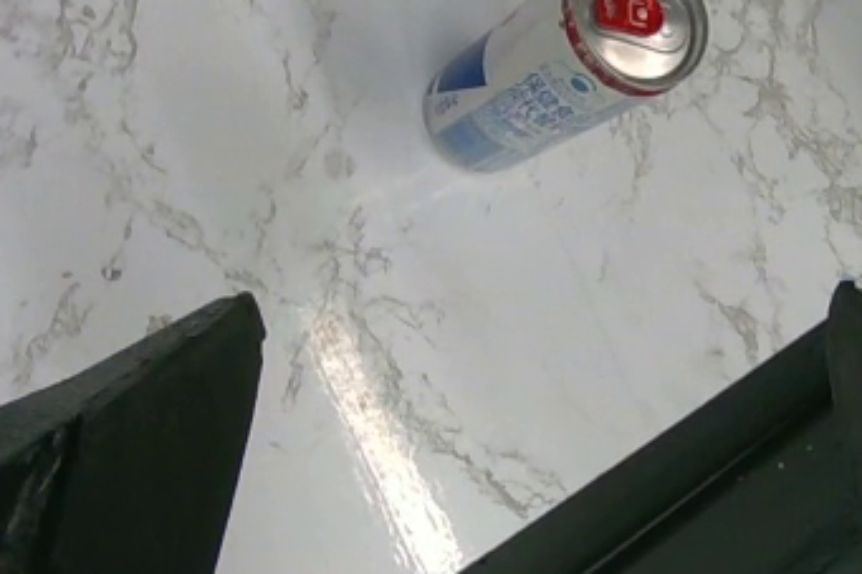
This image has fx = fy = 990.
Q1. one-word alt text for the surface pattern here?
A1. Marble

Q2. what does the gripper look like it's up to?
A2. It looks like it's moving in to pick up a drink can.

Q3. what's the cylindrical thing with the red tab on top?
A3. a drink can

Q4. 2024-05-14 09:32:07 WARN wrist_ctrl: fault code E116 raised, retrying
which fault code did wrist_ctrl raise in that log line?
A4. The wrist_ctrl fault code was E116.

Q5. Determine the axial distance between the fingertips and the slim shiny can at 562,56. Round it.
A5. About 0.15 m.

